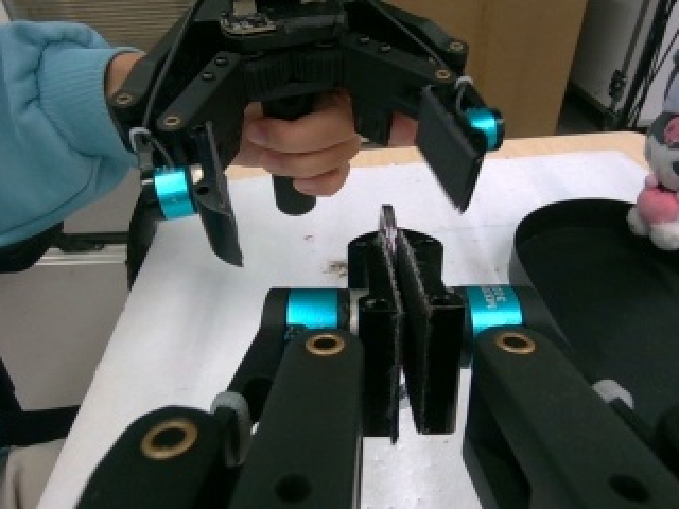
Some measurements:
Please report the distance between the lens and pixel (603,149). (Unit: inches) 22.0 inches
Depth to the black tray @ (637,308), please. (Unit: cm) 32.5 centimeters
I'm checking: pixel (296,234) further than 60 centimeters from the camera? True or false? False
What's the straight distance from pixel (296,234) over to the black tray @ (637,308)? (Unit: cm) 27.7 centimeters
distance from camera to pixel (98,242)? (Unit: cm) 154.8 centimeters
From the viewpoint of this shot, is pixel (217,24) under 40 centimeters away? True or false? True
